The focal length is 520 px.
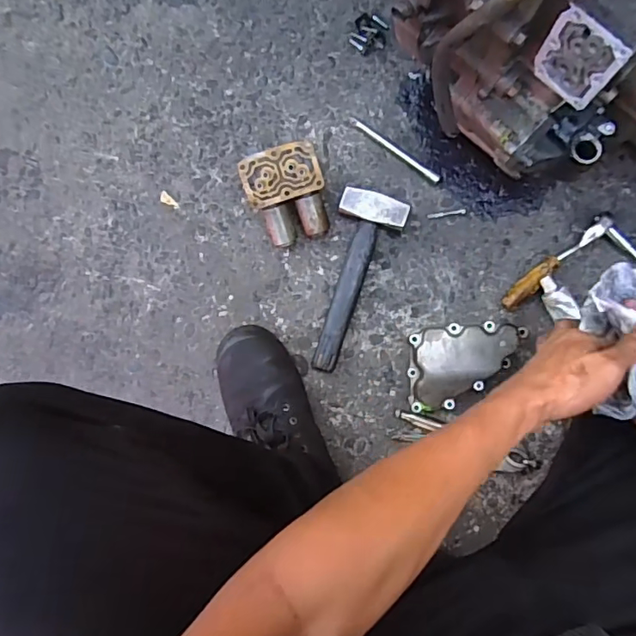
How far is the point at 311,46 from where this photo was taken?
74.9 centimetres

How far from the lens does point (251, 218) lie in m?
0.745

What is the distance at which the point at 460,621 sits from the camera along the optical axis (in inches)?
14.72

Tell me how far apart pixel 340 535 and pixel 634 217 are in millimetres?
618

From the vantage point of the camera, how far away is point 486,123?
1.935 ft

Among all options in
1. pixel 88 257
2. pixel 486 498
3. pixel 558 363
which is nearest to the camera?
pixel 558 363

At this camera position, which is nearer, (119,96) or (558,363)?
(558,363)

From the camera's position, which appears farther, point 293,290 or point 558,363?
point 293,290

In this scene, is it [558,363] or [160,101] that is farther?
[160,101]

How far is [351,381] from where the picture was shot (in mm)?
719

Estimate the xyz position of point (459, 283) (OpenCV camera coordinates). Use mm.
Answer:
(192, -47, 711)

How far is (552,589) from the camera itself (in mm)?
402

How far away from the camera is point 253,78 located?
2.484 ft

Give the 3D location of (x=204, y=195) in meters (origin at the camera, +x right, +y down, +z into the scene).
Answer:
(-0.164, -0.176, 0.754)

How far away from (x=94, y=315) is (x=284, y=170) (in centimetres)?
35.0

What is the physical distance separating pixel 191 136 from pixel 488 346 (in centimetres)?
50.9

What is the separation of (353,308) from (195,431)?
32.2 cm

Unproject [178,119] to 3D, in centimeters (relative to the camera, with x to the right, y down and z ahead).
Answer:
(-20.4, -28.9, 76.6)

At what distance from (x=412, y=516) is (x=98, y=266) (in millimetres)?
613

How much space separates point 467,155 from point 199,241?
0.392 meters

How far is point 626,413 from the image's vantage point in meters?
0.462

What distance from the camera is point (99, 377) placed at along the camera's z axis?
29.73 inches

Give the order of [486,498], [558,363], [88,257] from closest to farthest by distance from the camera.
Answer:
[558,363]
[486,498]
[88,257]
